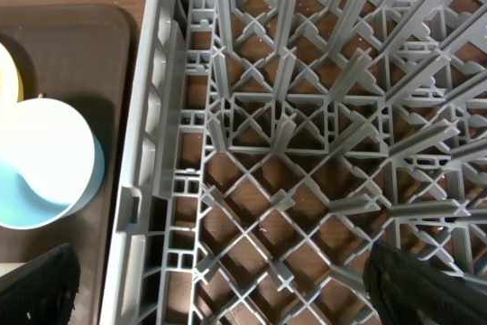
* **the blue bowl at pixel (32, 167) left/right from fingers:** Left by 0.195 metres
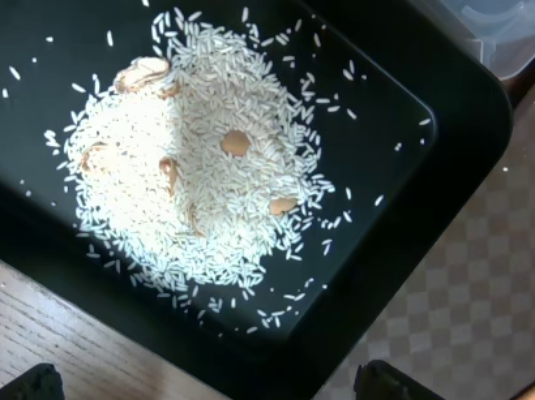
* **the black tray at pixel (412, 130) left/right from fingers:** Right by 0.109 metres
